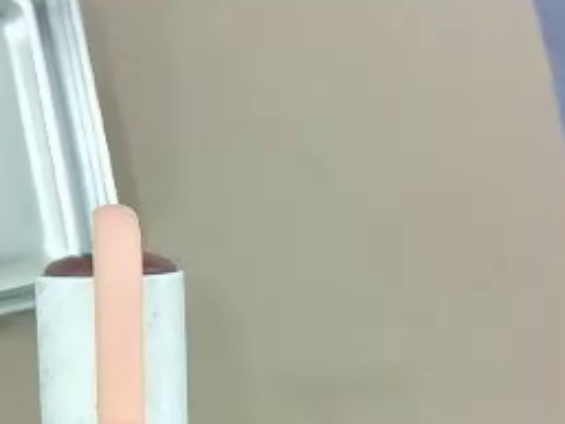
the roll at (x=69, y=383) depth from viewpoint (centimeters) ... 19.2
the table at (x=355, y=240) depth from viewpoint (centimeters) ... 48.1
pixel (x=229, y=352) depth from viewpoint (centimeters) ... 44.0
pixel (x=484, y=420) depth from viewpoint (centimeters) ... 51.2
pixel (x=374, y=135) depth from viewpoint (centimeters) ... 49.6
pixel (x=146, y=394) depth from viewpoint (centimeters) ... 18.0
